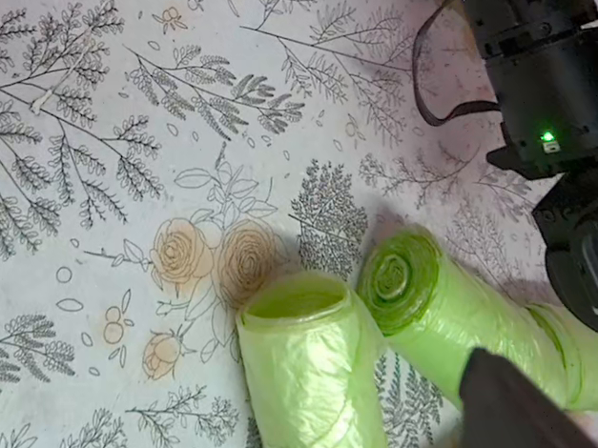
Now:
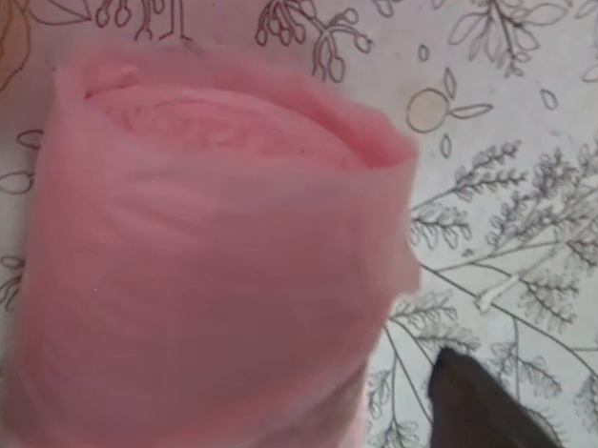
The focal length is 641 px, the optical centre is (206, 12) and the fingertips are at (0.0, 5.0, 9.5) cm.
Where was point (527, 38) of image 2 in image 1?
out of view
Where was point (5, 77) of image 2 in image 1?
out of view
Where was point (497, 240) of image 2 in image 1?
[31, 67]
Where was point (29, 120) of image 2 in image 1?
out of view
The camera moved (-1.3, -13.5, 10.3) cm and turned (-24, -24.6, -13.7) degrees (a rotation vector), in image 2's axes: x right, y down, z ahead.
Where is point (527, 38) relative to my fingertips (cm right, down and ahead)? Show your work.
In image 1: out of view, so can't triangulate
Estimated depth ≈ 12.4 cm
Right of the camera = (x − centre x) × depth / focal length = (527 − 206) × 12.4 / 641 = 6.2 cm
Down from the camera = (y − centre y) × depth / focal length = (38 − 12) × 12.4 / 641 = 0.5 cm
From the fingertips = (right, down, depth) − fingertips = (6.2, 0.5, 12.4) − (0.0, 5.0, 9.5) = (6.2, -4.5, 2.9) cm
Is that point where the fingertips would close? no
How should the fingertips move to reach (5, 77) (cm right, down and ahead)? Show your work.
In image 1: out of view, so can't triangulate
Estimated depth ≈ 10.5 cm
Right of the camera = (x − centre x) × depth / focal length = (5 − 206) × 10.5 / 641 = -3.3 cm
Down from the camera = (y − centre y) × depth / focal length = (77 − 12) × 10.5 / 641 = 1.1 cm
From the fingertips = (right, down, depth) − fingertips = (-3.3, 1.1, 10.5) − (0.0, 5.0, 9.5) = (-3.3, -3.9, 1.0) cm
Is that point where the fingertips would close? no
